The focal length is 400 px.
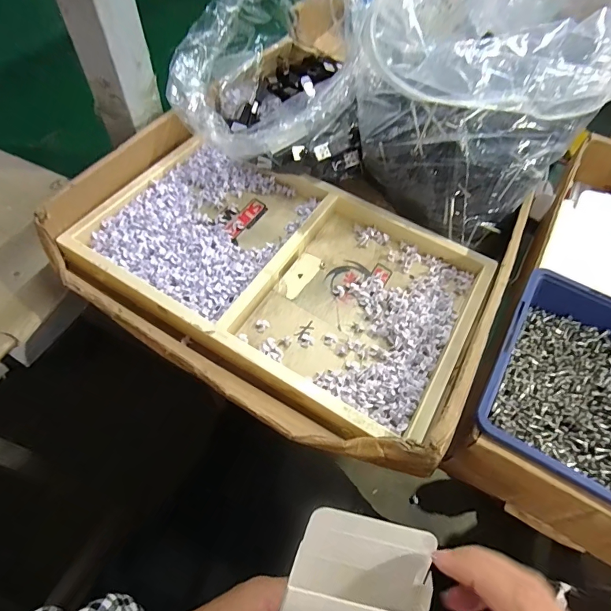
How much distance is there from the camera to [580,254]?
37.9 centimetres

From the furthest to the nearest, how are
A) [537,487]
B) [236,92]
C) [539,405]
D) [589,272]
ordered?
[236,92], [589,272], [539,405], [537,487]

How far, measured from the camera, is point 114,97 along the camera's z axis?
0.347m

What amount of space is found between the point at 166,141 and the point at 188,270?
0.482 feet

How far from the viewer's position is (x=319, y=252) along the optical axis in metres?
0.366

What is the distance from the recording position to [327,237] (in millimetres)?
377

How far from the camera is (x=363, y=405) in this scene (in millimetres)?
287

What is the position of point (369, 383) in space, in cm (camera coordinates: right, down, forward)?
(4.8, 5.8, 29.5)

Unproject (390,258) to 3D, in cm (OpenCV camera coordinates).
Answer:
(7.8, -4.4, 36.6)

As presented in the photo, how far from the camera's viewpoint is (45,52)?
57.8 cm

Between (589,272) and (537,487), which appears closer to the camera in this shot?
(537,487)

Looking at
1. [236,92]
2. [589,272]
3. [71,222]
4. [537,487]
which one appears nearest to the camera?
[537,487]

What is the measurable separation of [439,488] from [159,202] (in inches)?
36.21

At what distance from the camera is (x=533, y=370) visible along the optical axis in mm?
286

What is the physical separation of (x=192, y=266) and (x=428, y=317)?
202 mm

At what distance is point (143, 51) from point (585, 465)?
0.454m

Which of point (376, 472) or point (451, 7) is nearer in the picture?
point (451, 7)

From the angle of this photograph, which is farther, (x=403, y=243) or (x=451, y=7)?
(x=451, y=7)

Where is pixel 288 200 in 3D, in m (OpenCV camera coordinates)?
(-0.017, -0.106, 0.399)

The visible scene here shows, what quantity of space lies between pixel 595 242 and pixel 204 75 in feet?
1.354

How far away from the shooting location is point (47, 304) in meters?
0.329

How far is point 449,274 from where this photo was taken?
358 mm
